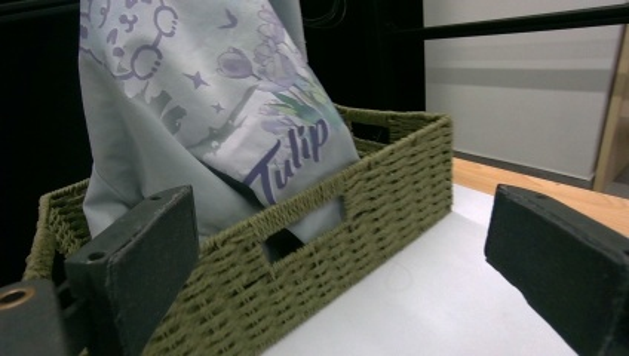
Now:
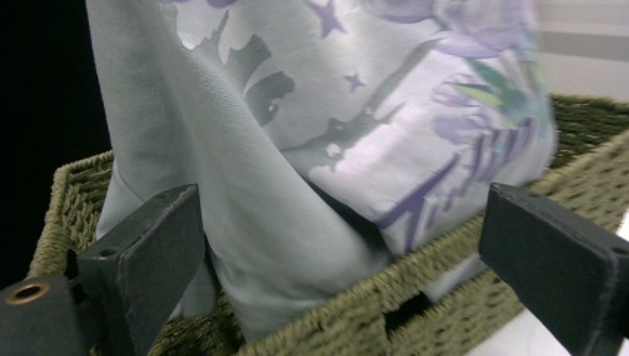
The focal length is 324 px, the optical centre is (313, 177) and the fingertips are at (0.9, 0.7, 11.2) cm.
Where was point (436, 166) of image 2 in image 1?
[269, 147]
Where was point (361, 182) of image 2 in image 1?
[230, 159]
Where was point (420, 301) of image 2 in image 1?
[292, 241]
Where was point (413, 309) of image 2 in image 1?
[288, 247]
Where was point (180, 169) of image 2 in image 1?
[132, 165]
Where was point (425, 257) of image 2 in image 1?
[280, 206]
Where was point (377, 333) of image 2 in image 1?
[257, 255]
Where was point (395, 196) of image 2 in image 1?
[250, 165]
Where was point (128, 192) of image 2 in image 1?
[102, 181]
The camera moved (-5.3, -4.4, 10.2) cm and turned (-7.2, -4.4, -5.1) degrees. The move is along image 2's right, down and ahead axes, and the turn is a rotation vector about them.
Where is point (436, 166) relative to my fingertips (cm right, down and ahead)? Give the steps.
Same point in image 1: (269, 147)
Lens distortion: small
Corrected for the turn = (269, 147) rotated by (7.2, 4.4, 5.1) degrees = (298, 103)
Shift in x = 298 − 436 = -138 px
Pixels from centre = 298 − 313 = -15 px
Depth = (focal length × move right − pixels from centre × move ahead) / shift = (324 × (-5.3) − (-15) × 10.2) / (-138) = (-1717.2 − (-153)) / (-138) = -1564.2 / (-138) = 11.3 cm
Right of the camera = (x − centre x) × depth / focal length = (436 − 313) × 11.3 / 324 = 4.3 cm
Down from the camera = (y − centre y) × depth / focal length = (166 − 177) × 11.3 / 324 = -0.4 cm
From the fingertips = (right, down, depth) − fingertips = (4.3, -0.4, 11.3) − (0.9, 0.7, 11.2) = (3.4, -1.1, 0.1) cm
Between the fingers? maybe
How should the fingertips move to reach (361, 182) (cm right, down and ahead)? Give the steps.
Same point in image 1: (230, 159)
Lens distortion: small
Corrected for the turn = (230, 159) rotated by (7.2, 4.4, 5.1) degrees = (259, 112)
Shift in x = 259 − 361 = -102 px
Pixels from centre = 259 − 313 = -54 px
Depth = (focal length × move right − pixels from centre × move ahead) / shift = (324 × (-5.3) − (-54) × 10.2) / (-102) = (-1717.2 − (-550.8)) / (-102) = -1166.4 / (-102) = 11.4 cm
Right of the camera = (x − centre x) × depth / focal length = (361 − 313) × 11.4 / 324 = 1.7 cm
Down from the camera = (y − centre y) × depth / focal length = (182 − 177) × 11.4 / 324 = 0.2 cm
From the fingertips = (right, down, depth) − fingertips = (1.7, 0.2, 11.4) − (0.9, 0.7, 11.2) = (0.8, -0.5, 0.2) cm
Between the fingers? yes
